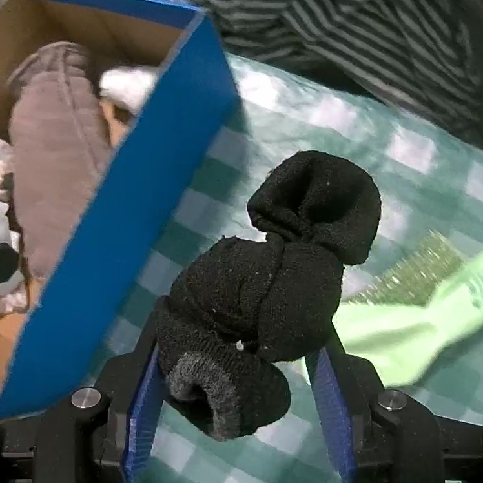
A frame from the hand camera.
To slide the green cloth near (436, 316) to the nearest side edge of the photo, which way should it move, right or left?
Right.
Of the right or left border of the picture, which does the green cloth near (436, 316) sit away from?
Left.
